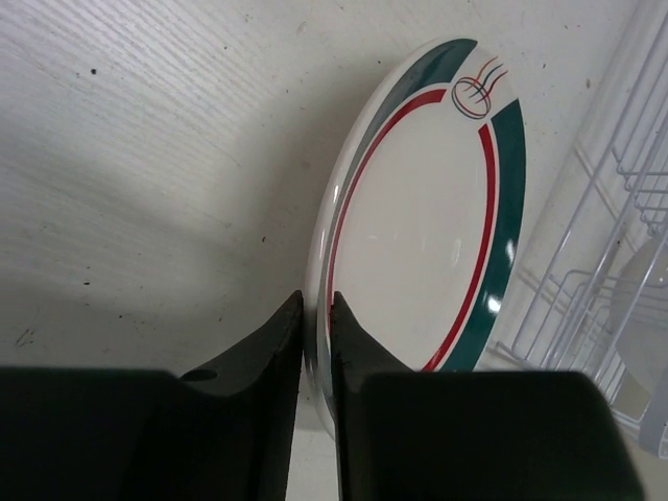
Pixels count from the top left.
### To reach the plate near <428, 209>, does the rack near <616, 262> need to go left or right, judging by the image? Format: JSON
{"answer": "left"}

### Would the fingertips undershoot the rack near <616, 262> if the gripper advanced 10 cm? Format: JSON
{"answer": true}

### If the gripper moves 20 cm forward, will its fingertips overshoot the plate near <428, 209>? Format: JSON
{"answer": true}

